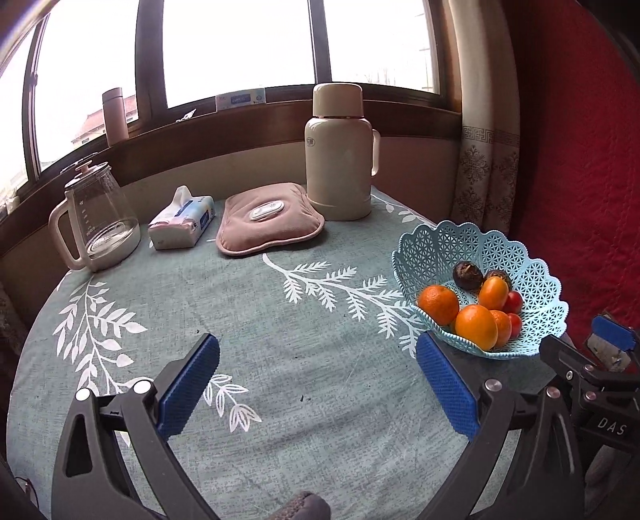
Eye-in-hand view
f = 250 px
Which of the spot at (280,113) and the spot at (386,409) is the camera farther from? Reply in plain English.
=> The farther one is the spot at (280,113).
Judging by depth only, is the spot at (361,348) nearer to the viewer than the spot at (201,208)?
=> yes
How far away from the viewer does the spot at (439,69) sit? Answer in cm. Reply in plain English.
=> The camera is 66.2cm from the spot at (439,69).
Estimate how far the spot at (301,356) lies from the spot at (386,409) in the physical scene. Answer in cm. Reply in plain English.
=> 8.9cm
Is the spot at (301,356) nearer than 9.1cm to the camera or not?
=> no
